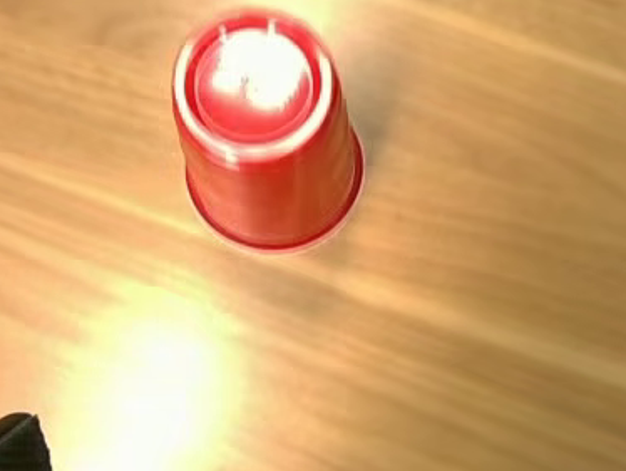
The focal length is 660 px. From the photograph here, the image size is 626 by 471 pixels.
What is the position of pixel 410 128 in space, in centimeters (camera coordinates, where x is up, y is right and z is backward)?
(5.9, 5.4, -35.8)

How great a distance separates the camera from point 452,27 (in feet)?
1.21

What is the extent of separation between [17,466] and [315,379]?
10.43 inches

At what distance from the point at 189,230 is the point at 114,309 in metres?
0.06

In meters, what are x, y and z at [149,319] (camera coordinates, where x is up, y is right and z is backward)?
(-0.043, -0.083, -0.342)

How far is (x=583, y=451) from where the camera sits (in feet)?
1.07

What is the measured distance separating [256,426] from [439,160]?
170 mm

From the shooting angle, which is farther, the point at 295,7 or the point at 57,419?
the point at 295,7

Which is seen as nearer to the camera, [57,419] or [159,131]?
[57,419]

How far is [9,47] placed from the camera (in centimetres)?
36.9

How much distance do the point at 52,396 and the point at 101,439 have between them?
3.3cm

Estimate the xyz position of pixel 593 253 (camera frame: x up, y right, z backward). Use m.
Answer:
(-0.010, 0.152, -0.345)

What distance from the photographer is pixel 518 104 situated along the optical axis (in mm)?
360

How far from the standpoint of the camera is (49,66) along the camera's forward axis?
36.7cm

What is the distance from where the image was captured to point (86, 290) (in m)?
0.34

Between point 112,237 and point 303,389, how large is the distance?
5.02 inches

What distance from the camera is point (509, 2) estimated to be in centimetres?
37.1

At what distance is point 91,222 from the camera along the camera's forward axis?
352 millimetres

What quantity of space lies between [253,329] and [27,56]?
0.20m

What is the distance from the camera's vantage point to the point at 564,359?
335mm

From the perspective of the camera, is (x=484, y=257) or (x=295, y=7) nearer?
(x=484, y=257)
